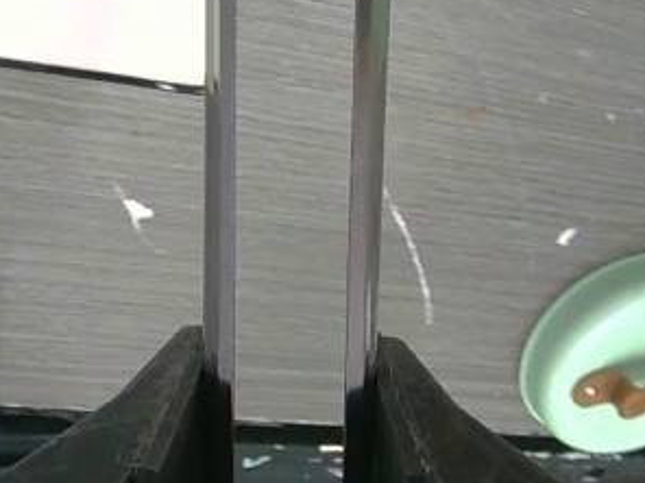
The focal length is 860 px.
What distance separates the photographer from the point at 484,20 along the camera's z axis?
0.321 m

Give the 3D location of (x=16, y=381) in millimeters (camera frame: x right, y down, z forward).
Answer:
(-127, 58, 348)

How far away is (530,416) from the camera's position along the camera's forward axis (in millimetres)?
440

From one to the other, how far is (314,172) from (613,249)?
0.501ft

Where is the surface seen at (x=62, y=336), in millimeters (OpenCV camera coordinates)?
(-106, 38, 343)

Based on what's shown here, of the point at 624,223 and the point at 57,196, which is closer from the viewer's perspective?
the point at 57,196

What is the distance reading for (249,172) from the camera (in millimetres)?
327

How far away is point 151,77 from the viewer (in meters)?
0.274

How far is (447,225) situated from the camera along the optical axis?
0.365 m

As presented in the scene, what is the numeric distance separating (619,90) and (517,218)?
67 mm

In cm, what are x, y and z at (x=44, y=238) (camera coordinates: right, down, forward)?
(-10.5, -0.1, 31.9)

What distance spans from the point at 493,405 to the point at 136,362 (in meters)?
0.181

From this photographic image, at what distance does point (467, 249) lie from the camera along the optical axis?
0.374 m

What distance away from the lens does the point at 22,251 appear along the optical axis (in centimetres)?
31.9

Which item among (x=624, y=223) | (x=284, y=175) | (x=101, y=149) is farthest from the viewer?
(x=624, y=223)

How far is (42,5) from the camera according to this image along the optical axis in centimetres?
25.9

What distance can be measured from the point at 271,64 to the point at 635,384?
0.754ft

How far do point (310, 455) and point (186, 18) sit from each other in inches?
8.97

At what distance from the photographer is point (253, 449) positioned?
0.401m

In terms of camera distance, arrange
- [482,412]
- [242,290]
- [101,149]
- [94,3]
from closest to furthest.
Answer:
[94,3], [101,149], [242,290], [482,412]

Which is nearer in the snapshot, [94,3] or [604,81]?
[94,3]

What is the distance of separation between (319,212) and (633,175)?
0.466ft
